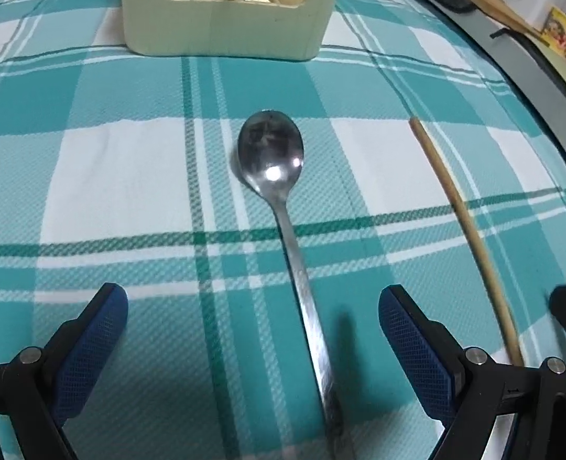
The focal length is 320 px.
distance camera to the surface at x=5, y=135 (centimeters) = 13.6
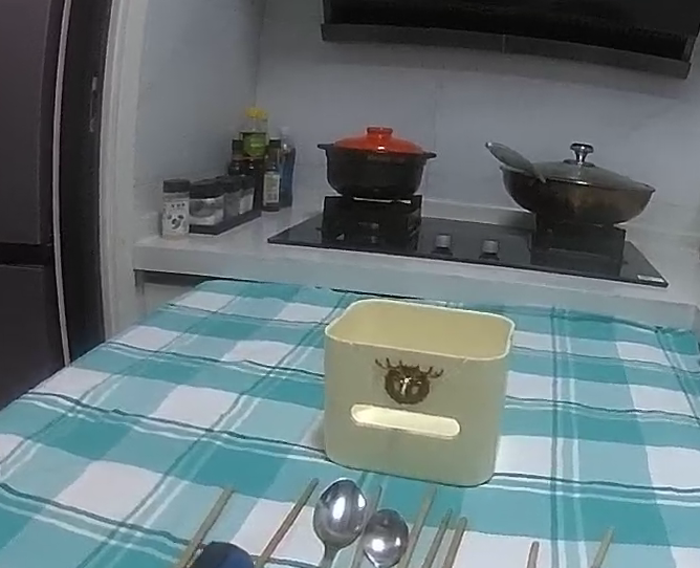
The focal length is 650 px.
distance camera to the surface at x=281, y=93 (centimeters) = 163.2
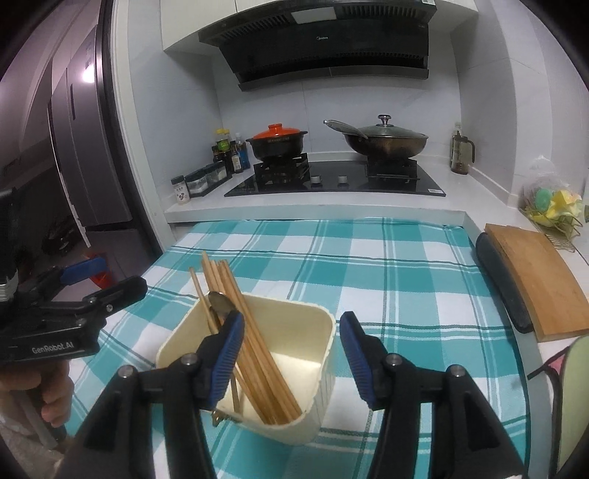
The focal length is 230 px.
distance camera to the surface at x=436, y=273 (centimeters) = 38.1
